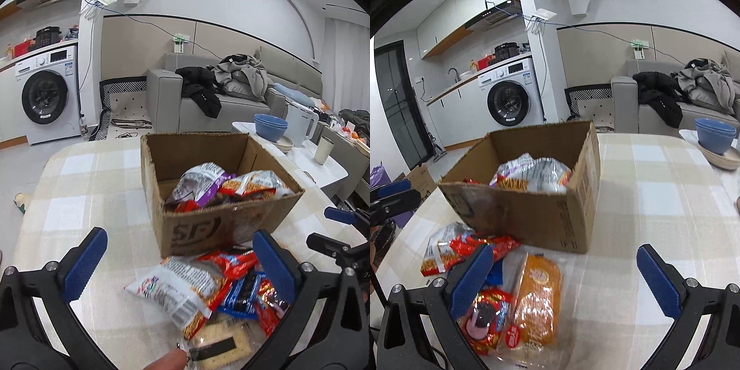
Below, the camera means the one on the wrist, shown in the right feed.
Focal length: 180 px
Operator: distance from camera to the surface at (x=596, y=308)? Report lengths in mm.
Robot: Around 152 mm.
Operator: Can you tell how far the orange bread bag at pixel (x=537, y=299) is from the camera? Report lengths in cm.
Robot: Around 14.2 cm.
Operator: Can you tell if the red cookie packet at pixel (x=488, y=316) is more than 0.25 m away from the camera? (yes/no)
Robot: No.
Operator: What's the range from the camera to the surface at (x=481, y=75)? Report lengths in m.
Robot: Around 1.592 m.
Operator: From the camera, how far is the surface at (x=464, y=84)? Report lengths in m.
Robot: Around 1.745 m.
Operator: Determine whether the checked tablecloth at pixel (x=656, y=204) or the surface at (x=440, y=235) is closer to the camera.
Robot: The surface at (x=440, y=235).
